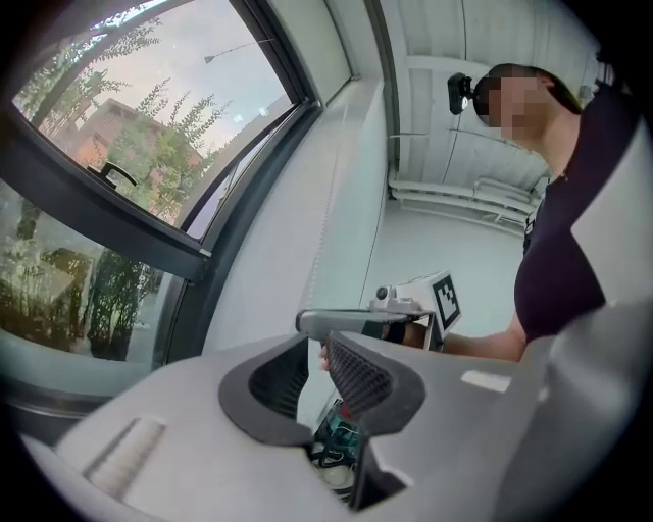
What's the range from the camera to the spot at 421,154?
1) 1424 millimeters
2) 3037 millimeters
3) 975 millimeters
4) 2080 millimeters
1
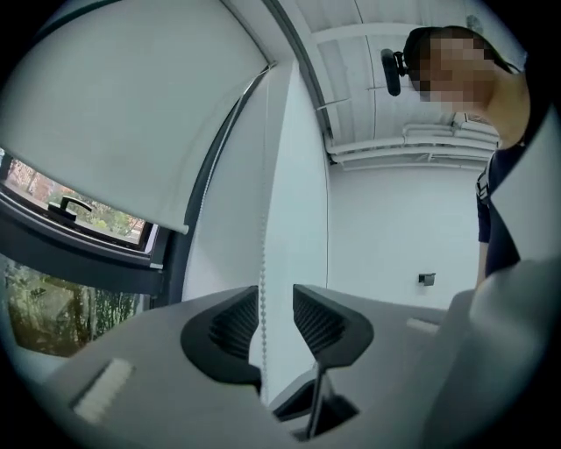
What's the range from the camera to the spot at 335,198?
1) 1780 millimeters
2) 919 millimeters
1
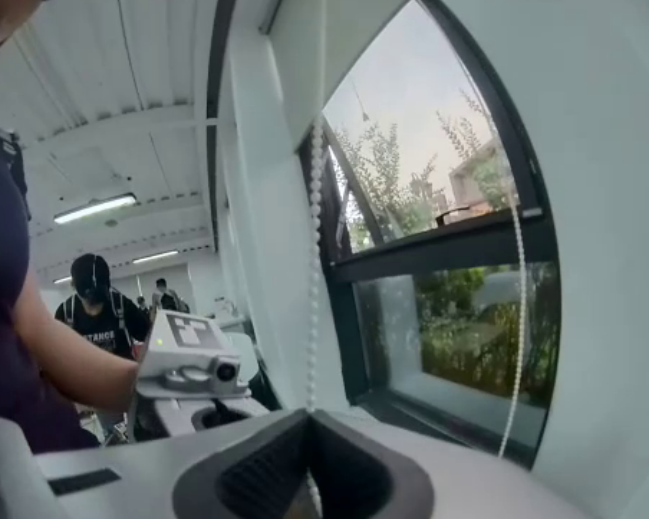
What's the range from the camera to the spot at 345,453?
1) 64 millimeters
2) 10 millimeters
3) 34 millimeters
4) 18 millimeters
1
